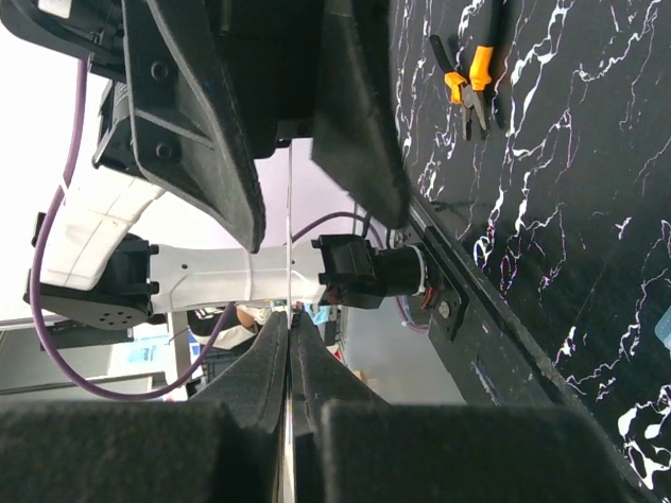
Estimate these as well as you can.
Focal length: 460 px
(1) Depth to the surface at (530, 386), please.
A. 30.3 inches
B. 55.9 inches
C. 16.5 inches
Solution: C.
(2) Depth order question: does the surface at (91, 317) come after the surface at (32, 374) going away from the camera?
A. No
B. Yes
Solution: A.
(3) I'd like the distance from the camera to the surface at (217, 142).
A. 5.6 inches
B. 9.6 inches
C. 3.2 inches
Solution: A.
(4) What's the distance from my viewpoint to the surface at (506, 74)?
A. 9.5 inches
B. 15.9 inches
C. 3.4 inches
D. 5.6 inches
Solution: B.
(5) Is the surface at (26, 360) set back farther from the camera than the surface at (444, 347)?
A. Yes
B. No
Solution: A.
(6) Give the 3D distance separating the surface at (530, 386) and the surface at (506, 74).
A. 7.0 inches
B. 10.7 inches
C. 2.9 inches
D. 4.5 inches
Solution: B.
